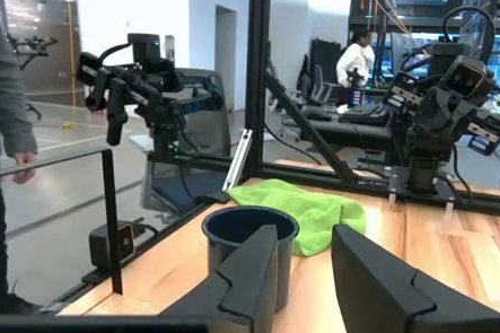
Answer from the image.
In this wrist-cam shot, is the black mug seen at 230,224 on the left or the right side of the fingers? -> left
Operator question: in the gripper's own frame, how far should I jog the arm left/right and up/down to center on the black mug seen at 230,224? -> Left by 6.1 centimeters, down by 14.2 centimeters
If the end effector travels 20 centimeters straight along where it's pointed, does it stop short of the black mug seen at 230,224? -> Yes
